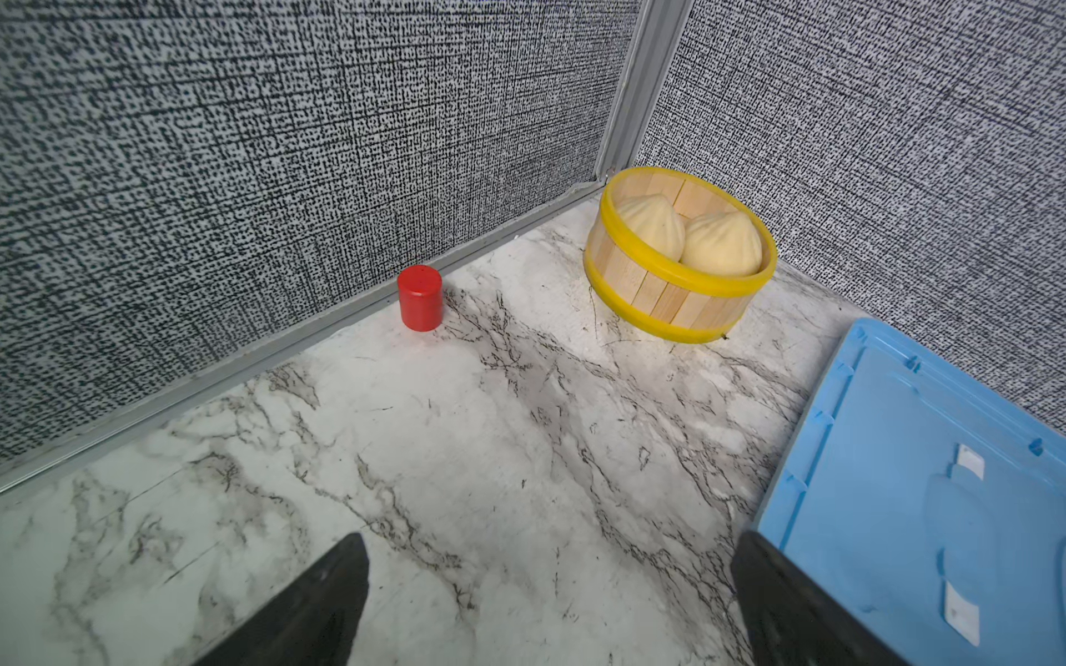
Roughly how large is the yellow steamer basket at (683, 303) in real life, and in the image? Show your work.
True size ≈ 14.0 cm
Opposite edges: (597, 217), (753, 295)
Apparent size = √((753 − 597)² + (295 − 217)²) = 174 px
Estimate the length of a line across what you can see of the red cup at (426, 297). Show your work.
True size ≈ 2.9 cm
Opposite edges: (399, 300), (442, 296)
Apparent size = √((442 − 399)² + (300 − 296)²) = 43 px
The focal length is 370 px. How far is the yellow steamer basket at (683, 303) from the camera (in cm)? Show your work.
Depth = focal length × true size ÷ apparent size = 370 × 14.0 ÷ 174 = 29.8 cm
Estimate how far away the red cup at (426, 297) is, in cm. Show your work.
Depth = focal length × true size ÷ apparent size = 370 × 2.9 ÷ 43 = 25.0 cm
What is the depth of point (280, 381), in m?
0.231
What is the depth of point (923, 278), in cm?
41.8
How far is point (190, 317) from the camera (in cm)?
25.0
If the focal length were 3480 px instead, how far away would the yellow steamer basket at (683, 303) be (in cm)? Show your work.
Depth = focal length × true size ÷ apparent size = 3480 × 14.0 ÷ 174 = 280.0 cm
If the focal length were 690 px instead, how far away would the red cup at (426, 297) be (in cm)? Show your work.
Depth = focal length × true size ÷ apparent size = 690 × 2.9 ÷ 43 = 46.5 cm
